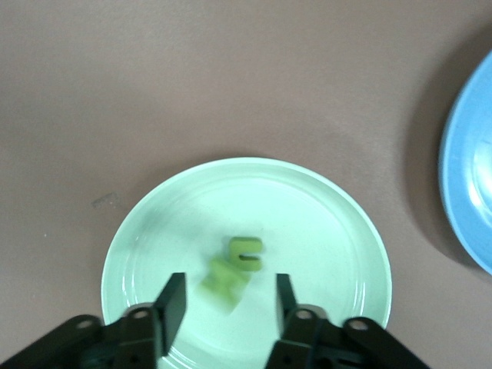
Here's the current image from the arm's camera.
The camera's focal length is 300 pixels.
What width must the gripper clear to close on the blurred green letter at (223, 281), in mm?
Around 29 millimeters across.

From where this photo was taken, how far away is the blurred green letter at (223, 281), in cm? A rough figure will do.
Looks like 21 centimeters.

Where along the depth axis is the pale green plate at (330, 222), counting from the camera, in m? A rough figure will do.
Roughly 0.20 meters from the viewpoint.

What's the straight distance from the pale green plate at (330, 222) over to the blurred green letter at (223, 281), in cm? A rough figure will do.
roughly 9 centimeters

